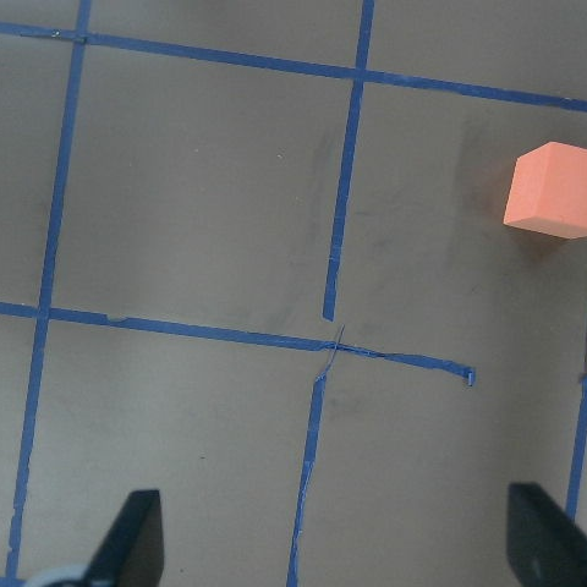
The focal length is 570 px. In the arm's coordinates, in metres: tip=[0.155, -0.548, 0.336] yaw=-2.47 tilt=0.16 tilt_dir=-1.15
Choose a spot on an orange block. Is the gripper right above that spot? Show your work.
Orange block: at (564, 184)
Where the gripper would land: (291, 381)
Offset right in the image: about 0.212 m
Offset up in the image: about 0.154 m
Image right, in the arm's axes = (cos(yaw), sin(yaw)) = (cos(-2.47), sin(-2.47)) = (-0.783, -0.622)
Image up, in the arm's axes = (-sin(yaw), cos(yaw)) = (0.622, -0.783)
Move = offset right * image right + offset up * image up = 0.212 * (-0.783, -0.622) + 0.154 * (0.622, -0.783) = (-0.070, -0.252) m
Target = tip + move = (0.155, -0.548) + (-0.070, -0.252) = (0.085, -0.800) m
Length of the move = sqrt((-0.070)^2 + (-0.252)^2) = 0.262 m
Lined up (within 0.02 m)? 0.262 >= 0.02, so no
